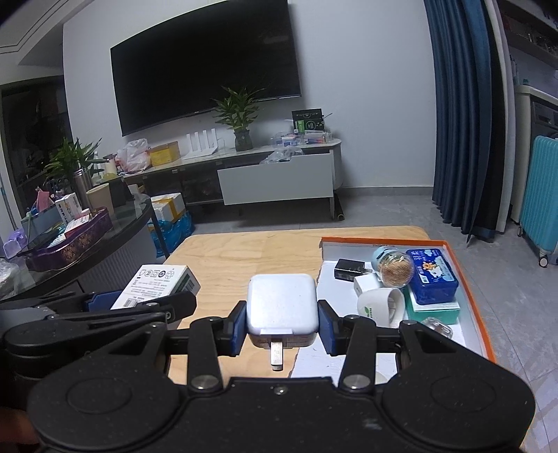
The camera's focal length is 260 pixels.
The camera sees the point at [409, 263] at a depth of 291 millimeters.
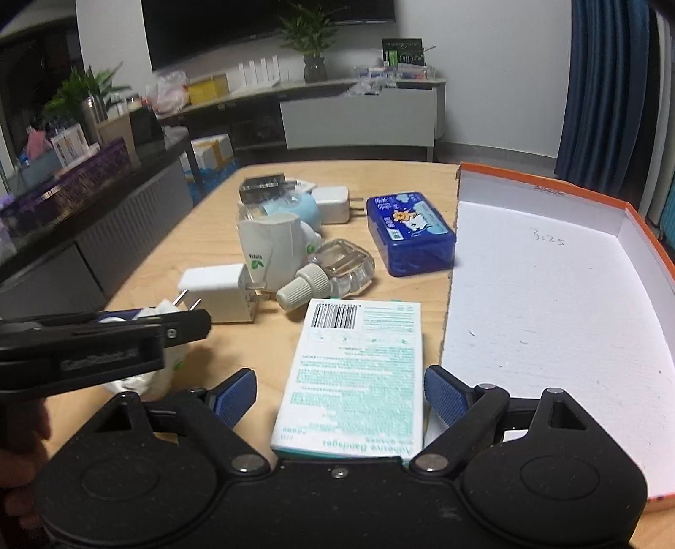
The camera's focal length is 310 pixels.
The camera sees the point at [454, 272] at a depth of 241 millimeters.
